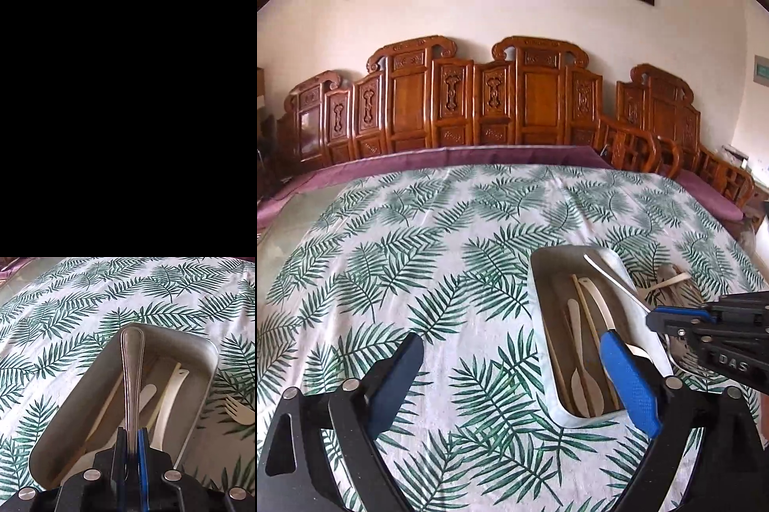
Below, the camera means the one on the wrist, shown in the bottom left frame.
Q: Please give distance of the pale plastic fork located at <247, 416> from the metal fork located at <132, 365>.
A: Roughly 0.151 metres.
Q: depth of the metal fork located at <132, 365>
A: Somewhere near 0.151 metres.
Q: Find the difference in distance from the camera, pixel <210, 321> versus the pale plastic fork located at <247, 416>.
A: About 0.102 metres.
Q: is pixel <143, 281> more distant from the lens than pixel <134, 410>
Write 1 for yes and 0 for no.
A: 1
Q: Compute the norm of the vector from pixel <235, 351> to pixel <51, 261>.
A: roughly 0.748 metres
